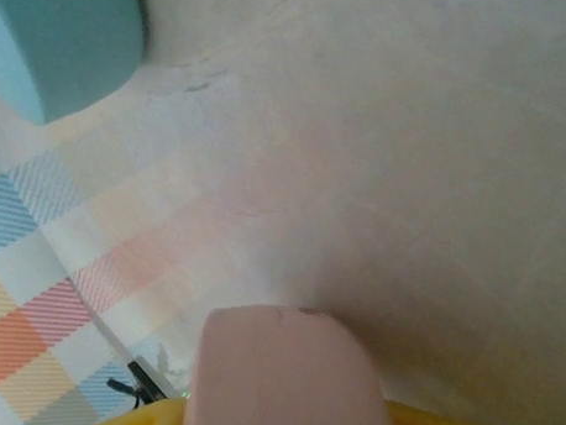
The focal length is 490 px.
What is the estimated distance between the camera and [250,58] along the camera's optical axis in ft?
0.23

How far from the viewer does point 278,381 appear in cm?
6.3

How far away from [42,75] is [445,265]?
67 millimetres

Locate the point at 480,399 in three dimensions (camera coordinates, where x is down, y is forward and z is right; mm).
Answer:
(28, 72, 29)

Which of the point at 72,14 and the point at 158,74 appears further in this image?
the point at 158,74

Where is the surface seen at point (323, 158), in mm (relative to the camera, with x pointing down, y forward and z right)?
(-8, 71, 6)

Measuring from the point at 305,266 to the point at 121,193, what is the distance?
0.10 meters

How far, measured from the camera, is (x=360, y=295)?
0.08 meters

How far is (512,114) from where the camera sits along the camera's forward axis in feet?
0.15

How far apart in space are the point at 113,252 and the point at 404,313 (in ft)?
0.69

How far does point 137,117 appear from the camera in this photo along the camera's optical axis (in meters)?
0.12

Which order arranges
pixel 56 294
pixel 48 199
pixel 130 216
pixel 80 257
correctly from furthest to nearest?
pixel 56 294 > pixel 80 257 > pixel 48 199 > pixel 130 216

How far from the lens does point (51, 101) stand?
82 mm

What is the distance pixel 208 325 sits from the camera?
0.244 ft

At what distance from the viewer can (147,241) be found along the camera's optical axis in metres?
0.18

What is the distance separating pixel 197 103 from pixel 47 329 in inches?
27.70

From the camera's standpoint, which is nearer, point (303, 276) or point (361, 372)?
point (361, 372)

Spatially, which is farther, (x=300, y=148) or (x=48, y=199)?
(x=48, y=199)

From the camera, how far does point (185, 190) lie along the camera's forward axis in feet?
0.39

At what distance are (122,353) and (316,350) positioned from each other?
605 millimetres

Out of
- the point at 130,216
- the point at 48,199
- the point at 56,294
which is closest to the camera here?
the point at 130,216

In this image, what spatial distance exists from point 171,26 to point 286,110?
29mm

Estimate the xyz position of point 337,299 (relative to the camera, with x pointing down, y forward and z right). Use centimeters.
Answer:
(1.6, 8.9, 1.0)
